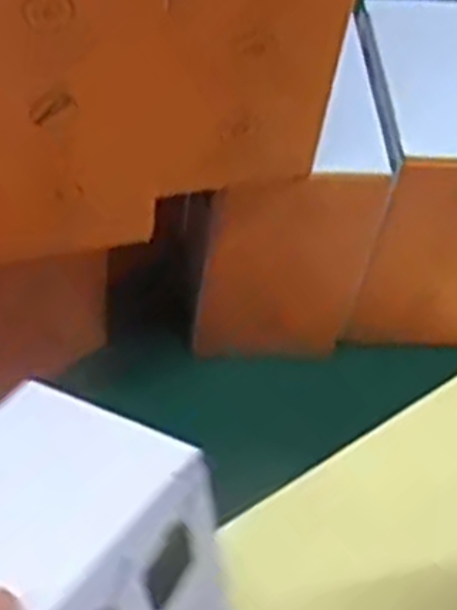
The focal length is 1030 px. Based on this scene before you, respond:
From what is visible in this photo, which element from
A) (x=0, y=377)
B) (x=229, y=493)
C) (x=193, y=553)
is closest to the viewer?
(x=193, y=553)

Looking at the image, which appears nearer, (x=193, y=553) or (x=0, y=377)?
(x=193, y=553)

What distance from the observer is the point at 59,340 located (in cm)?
42.1

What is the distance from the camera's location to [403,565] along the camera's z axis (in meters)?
0.389

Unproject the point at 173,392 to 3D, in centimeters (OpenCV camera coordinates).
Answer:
(-2.5, 4.0, 46.6)

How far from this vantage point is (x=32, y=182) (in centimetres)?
30.7

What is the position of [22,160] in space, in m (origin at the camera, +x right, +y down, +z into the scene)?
(-0.060, -0.042, 0.300)

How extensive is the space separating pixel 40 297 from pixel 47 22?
15.3cm

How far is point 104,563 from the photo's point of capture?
0.808 ft

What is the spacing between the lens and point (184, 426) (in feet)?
1.541

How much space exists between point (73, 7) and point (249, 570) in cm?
21.4

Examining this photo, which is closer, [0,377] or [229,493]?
[0,377]

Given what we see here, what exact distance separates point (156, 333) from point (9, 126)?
0.588 feet

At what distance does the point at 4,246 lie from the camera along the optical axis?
326 mm

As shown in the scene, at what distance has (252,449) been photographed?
1.544 ft

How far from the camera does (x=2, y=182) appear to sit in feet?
1.003

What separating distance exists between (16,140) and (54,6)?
0.045 metres

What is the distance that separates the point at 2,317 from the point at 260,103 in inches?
5.10

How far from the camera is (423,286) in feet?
1.449

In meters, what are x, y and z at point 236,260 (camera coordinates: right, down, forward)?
(0.003, -0.017, 0.406)

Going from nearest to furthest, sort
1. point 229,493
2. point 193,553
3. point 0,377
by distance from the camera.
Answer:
point 193,553
point 0,377
point 229,493

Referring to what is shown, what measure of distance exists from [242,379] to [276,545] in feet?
0.325
